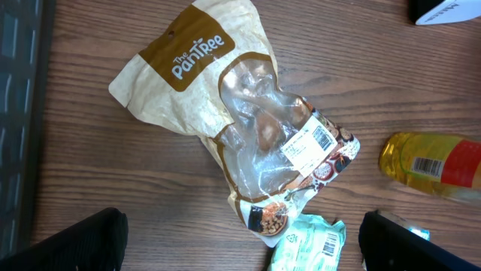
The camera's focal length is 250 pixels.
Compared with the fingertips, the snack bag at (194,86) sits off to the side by 3.8 cm left.
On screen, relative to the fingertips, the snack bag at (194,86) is higher.
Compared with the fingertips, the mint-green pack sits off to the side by 7.5 cm right.
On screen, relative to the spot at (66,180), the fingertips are lower.
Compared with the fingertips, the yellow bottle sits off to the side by 18.1 cm right.
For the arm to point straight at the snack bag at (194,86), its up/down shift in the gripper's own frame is 2.1 cm up.
